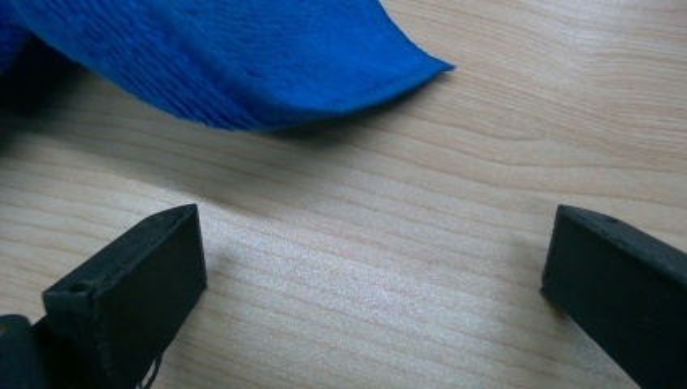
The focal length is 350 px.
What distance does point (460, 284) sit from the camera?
0.315 ft

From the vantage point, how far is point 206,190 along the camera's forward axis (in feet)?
0.357

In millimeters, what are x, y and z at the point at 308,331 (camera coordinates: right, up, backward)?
(-9, -36, -91)

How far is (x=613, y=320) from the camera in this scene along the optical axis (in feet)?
0.214

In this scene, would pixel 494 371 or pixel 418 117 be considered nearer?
pixel 494 371

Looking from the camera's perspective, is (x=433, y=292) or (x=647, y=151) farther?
(x=647, y=151)

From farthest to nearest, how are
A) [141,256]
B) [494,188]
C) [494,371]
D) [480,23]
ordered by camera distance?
[480,23]
[494,188]
[494,371]
[141,256]

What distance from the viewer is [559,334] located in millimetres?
91

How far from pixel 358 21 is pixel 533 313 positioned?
111 millimetres

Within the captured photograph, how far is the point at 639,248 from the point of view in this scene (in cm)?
6.1

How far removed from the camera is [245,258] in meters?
0.099

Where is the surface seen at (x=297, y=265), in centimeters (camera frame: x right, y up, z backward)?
(-1.3, -2.0, -9.9)

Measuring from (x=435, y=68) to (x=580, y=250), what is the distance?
8.1 centimetres

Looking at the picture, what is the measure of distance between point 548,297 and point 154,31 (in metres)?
0.125

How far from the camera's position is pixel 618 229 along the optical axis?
0.222 ft

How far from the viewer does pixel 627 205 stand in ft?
0.350

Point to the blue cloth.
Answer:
[245, 67]

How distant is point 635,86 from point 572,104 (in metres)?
0.027
